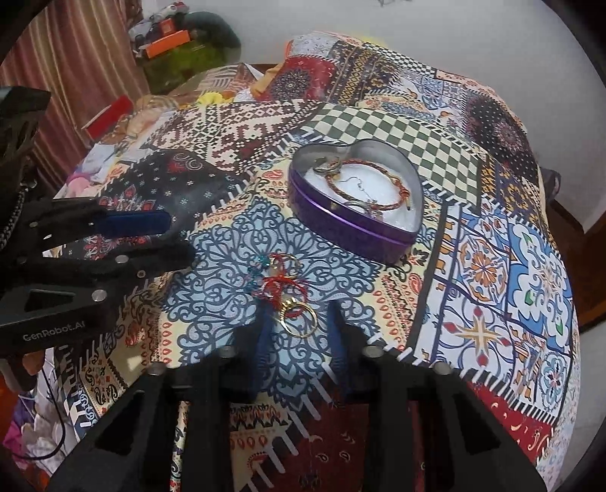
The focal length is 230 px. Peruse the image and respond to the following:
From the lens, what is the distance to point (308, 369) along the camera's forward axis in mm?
101

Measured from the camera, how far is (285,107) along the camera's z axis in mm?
260

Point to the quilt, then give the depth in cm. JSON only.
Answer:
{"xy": [492, 265], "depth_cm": 14.8}

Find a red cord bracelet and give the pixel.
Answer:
[369,186]

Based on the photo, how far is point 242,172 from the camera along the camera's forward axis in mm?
212

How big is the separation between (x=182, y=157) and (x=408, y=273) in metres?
0.240

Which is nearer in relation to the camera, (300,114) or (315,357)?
(315,357)

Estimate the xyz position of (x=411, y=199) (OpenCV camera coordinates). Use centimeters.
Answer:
(8.2, -3.6, 14.8)

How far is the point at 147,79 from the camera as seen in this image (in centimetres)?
109.8

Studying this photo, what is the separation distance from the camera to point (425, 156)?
212 mm

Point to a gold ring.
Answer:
(299, 320)

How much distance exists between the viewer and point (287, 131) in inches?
9.31

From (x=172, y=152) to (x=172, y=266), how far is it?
0.176 meters

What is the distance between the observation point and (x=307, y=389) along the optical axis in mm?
94

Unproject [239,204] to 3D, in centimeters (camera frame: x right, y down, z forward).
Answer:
(-4.4, -3.6, 18.0)

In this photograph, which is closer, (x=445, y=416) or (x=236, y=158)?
(x=445, y=416)

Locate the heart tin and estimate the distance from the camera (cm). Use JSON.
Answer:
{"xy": [360, 212], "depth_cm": 12.9}

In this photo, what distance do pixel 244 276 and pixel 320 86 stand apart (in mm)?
512

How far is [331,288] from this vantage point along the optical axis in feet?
0.433

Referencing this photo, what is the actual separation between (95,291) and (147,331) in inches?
1.92

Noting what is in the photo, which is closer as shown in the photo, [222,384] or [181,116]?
[222,384]
